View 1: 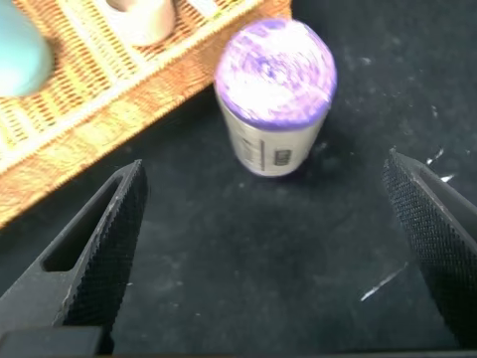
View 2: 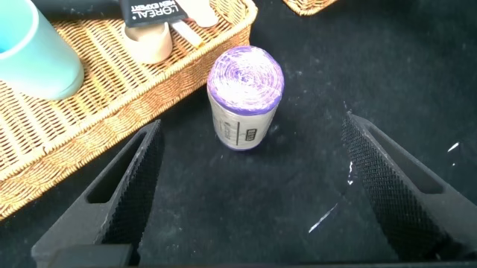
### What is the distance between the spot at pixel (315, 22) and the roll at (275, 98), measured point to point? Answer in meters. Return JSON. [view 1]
{"answer_m": 0.181}

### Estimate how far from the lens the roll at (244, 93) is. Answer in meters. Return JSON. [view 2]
{"answer_m": 0.192}

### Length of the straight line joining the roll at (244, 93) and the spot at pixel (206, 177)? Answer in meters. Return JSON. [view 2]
{"answer_m": 0.129}

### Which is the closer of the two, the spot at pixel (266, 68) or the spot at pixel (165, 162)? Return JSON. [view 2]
{"answer": "spot at pixel (266, 68)"}

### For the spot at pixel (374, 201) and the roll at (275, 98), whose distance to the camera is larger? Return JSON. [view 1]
{"answer": "spot at pixel (374, 201)"}

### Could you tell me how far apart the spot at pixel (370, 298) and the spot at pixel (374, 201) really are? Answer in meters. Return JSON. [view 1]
{"answer_m": 0.077}

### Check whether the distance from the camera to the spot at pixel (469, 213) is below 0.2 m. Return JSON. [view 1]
{"answer": true}

